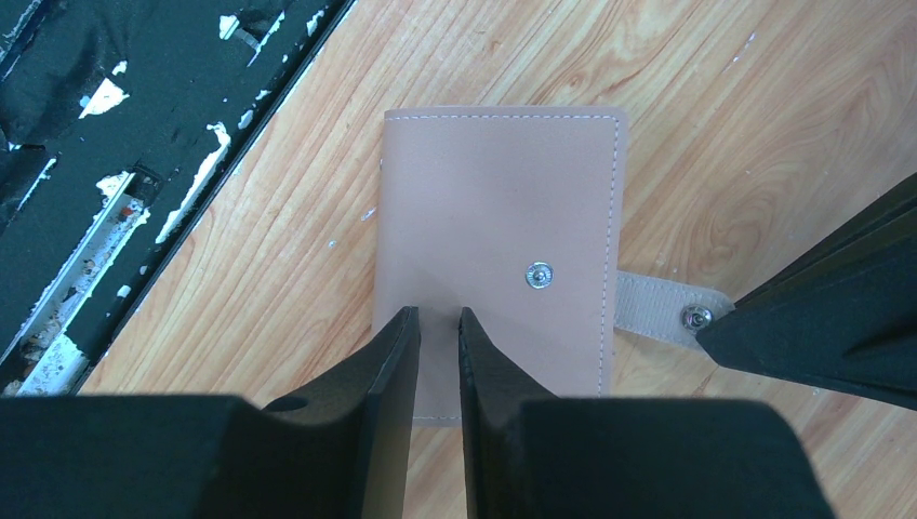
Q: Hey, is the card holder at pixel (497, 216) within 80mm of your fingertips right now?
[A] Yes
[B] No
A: A
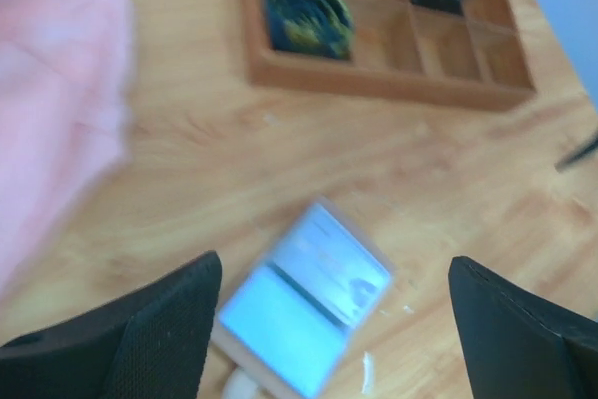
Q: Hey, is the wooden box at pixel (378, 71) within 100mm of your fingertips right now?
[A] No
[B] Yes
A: A
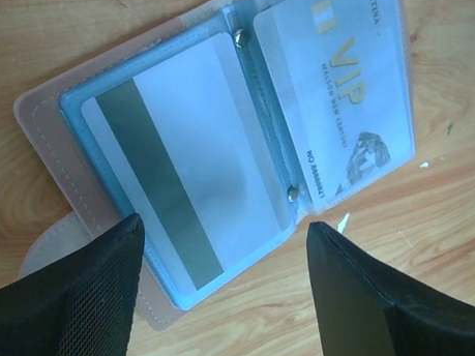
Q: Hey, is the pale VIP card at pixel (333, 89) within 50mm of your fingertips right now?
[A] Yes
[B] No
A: B
